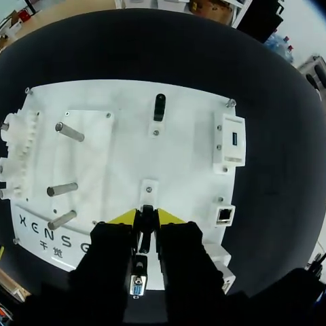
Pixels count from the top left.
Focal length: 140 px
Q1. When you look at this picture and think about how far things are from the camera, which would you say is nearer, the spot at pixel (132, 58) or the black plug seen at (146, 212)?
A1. It's the black plug seen at (146, 212).

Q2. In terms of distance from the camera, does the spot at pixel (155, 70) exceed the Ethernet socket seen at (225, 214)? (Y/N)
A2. Y

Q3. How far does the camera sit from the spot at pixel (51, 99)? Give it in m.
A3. Approximately 0.129 meters.

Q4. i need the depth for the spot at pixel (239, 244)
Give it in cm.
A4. About 15.2 centimeters.

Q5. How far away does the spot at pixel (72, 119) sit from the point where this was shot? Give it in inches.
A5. The depth is 5.0 inches.

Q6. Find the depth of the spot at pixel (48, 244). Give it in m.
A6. About 0.118 meters from the camera.

